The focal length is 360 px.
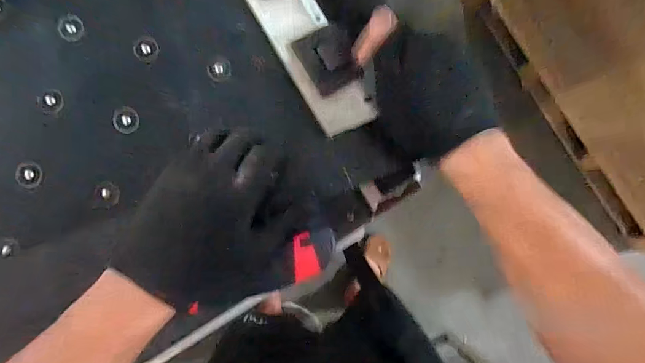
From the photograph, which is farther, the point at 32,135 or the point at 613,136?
the point at 613,136

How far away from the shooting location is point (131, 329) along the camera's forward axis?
0.787 ft

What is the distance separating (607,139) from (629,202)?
259 millimetres

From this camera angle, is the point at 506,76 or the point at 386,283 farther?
the point at 506,76

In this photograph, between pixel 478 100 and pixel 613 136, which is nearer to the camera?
pixel 613 136

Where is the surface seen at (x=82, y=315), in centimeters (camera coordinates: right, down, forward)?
(-16.1, 9.0, 23.8)

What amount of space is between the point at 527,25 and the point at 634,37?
0.322 metres

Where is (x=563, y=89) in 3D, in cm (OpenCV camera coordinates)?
(89.5, -34.1, 132.2)

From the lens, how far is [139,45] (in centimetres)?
32.9

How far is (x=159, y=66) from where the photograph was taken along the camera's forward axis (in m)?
0.328

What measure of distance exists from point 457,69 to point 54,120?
169.0 centimetres

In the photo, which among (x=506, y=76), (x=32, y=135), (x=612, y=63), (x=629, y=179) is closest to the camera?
(x=32, y=135)

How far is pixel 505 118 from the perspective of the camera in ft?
5.408

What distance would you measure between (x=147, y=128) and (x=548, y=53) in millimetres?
1442

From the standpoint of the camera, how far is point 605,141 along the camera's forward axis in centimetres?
130.0

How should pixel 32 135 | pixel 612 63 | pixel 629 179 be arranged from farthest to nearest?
pixel 629 179
pixel 612 63
pixel 32 135

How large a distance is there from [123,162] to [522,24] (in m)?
1.459

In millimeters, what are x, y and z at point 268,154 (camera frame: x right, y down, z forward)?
(-48, -24, 315)

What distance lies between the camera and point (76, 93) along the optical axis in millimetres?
325

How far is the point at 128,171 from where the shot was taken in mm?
319

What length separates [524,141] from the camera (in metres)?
1.657

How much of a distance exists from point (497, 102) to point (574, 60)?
1.281ft

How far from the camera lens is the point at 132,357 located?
0.237m
